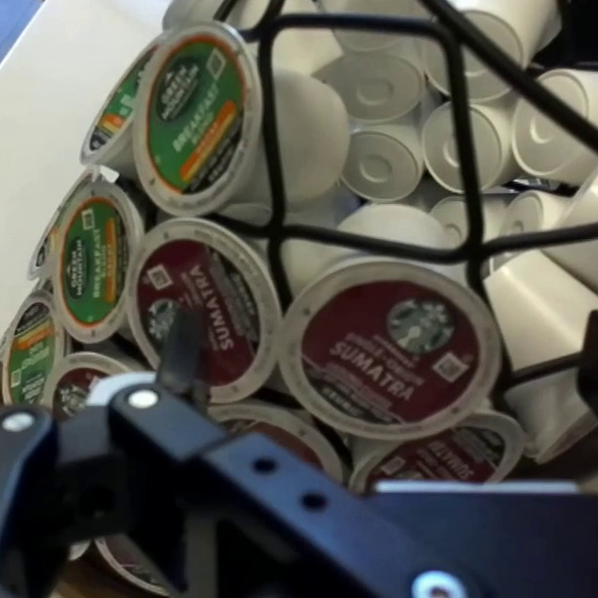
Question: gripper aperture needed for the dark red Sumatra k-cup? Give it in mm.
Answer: Somewhere near 49 mm.

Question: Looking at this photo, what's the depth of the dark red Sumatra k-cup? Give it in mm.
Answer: It's about 156 mm away.

